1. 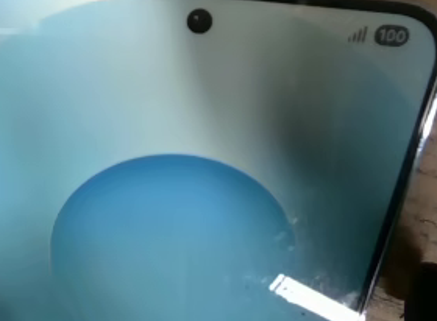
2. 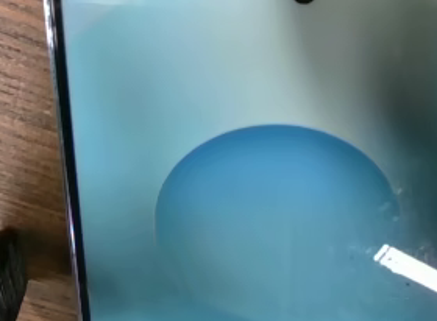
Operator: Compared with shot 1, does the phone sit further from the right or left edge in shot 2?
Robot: left
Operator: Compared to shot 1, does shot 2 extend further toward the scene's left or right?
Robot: left
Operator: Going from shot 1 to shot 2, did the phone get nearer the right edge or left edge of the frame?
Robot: right edge
